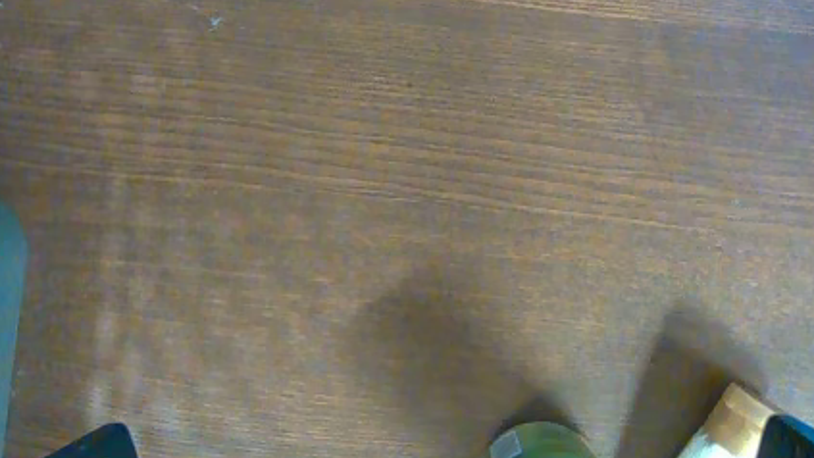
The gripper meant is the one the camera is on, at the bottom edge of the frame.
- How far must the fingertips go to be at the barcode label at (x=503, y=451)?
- Around 209 mm
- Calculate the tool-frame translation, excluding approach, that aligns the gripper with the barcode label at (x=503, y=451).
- Right by 25 mm / down by 147 mm
